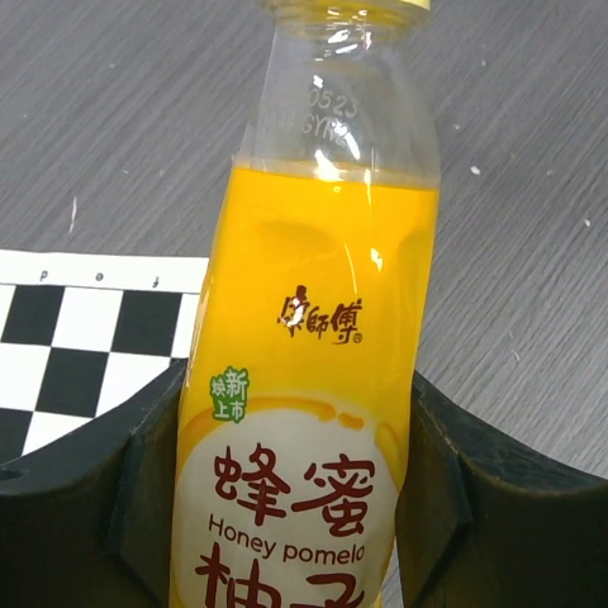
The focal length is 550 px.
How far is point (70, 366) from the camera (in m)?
0.31
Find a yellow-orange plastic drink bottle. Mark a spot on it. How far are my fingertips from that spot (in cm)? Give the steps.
Where the fingertips would meet: pixel (287, 373), depth: about 14.9 cm
Yellow-orange plastic drink bottle: pixel (321, 253), depth: about 8.7 cm
Ahead = object depth - fingertip depth = 8.7 - 14.9 = -6.2 cm
Right of the fingertips: about 0.7 cm
Down from the fingertips: about -2.6 cm
Distance = sqrt(ahead^2 + right^2 + down^2) = sqrt((-6.2)^2 + 0.7^2 + (-2.6)^2) = 6.8 cm
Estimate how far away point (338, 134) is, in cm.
8.9
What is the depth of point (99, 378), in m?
0.30
